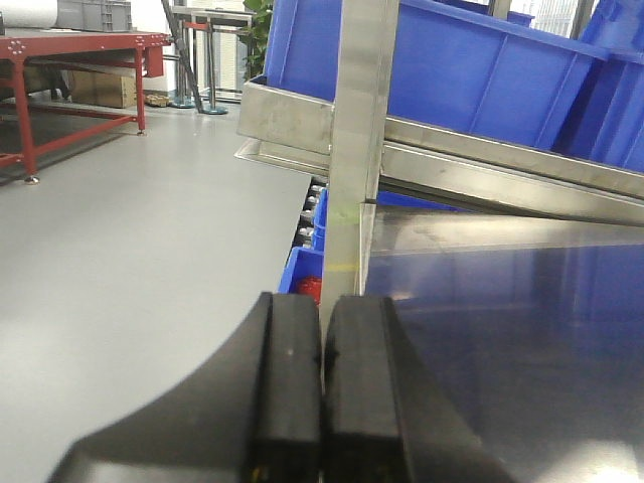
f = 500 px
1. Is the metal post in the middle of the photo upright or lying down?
Upright
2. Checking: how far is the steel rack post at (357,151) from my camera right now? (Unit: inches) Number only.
24.2
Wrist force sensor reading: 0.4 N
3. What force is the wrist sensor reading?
0.4 N
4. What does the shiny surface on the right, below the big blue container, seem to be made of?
Metal
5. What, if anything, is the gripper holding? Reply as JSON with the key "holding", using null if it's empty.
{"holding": null}
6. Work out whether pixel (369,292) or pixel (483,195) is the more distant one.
pixel (483,195)
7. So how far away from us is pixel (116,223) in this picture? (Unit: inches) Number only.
81.2
